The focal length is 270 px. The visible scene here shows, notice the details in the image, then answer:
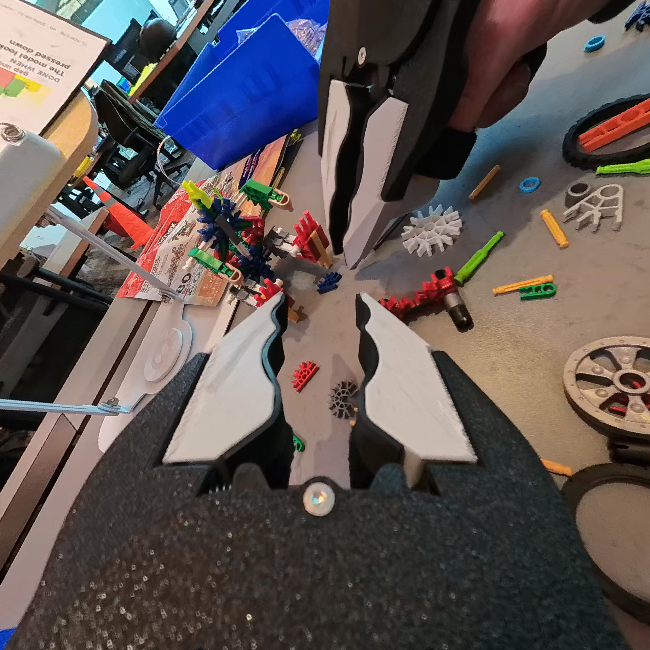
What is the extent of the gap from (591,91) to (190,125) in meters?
0.466

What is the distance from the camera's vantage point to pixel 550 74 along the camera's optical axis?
188mm

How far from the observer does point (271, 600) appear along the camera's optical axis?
0.131 ft

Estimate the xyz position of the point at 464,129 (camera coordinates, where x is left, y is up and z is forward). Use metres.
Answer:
(-0.069, 0.096, 0.134)

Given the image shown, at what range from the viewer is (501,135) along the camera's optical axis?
190 mm

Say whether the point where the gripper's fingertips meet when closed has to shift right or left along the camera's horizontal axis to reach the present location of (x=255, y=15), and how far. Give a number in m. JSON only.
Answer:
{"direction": "left", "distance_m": 0.109}

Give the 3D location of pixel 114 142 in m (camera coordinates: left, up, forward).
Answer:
(2.526, 2.200, 3.279)

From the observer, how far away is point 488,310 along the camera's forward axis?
0.147 metres

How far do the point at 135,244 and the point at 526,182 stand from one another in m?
3.601

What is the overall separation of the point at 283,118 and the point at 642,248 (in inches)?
15.72

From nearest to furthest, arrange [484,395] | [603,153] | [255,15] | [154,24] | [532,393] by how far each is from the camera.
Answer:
[484,395] < [532,393] < [603,153] < [255,15] < [154,24]

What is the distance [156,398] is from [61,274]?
1.632 m

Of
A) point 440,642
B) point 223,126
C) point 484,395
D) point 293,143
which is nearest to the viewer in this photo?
point 440,642

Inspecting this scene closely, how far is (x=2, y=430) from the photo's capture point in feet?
6.994

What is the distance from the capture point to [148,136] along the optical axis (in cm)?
298.0

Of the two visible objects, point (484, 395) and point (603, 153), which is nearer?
point (484, 395)

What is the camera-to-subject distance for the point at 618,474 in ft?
0.316

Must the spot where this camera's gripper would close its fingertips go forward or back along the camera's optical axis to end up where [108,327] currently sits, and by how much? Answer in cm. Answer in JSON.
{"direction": "forward", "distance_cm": 31.3}

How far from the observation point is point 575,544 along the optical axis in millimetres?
49

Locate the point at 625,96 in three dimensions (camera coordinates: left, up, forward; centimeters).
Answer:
(-17.0, 13.0, 15.5)

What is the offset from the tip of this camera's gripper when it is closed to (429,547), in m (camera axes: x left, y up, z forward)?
(-0.017, -0.052, -0.107)

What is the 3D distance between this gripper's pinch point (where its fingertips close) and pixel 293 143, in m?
0.310

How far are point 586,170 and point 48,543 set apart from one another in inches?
21.75

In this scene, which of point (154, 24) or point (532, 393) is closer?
point (532, 393)

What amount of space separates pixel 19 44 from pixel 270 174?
8.11 inches

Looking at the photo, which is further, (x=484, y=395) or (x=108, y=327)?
(x=108, y=327)

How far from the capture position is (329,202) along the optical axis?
18.5 centimetres
